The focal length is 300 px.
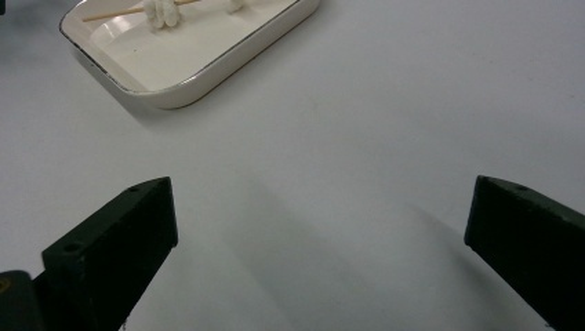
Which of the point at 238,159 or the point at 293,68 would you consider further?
the point at 293,68

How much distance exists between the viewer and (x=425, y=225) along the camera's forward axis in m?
0.110

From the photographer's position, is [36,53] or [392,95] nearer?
[392,95]

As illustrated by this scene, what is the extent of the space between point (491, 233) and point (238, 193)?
92 millimetres

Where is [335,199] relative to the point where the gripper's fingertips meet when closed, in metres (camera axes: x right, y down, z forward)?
(0.009, 0.007, 0.009)

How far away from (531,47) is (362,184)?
119 millimetres

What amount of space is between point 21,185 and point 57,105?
59mm

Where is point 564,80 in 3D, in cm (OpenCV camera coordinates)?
(12.5, -3.9, 13.7)

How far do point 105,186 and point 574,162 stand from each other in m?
0.201

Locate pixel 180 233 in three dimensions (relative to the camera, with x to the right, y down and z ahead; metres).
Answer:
(-0.046, 0.028, 0.123)

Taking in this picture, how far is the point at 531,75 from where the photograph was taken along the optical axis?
14.2cm

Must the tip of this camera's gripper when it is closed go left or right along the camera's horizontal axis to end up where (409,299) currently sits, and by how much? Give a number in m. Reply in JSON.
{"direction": "right", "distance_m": 0.029}

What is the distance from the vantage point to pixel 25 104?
19.2cm

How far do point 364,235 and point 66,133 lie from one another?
0.563ft

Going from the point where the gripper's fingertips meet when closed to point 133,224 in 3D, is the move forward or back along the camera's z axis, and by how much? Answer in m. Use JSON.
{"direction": "back", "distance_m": 0.044}

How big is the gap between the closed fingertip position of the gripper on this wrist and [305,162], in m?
0.023

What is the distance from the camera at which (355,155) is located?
13.2 cm

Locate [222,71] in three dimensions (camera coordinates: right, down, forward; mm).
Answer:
(-38, -51, 163)

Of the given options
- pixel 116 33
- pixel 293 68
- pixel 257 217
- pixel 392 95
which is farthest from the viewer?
pixel 116 33

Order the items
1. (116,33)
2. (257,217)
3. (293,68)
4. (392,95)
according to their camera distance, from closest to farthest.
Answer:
(257,217) → (392,95) → (293,68) → (116,33)

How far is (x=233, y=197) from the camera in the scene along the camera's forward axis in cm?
12.9

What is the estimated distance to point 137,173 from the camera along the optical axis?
0.476 feet

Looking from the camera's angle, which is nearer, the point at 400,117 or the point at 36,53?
the point at 400,117

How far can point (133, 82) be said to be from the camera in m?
0.183

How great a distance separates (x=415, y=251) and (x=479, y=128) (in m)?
0.064

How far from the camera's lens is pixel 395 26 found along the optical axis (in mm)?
177

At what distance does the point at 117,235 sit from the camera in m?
0.063
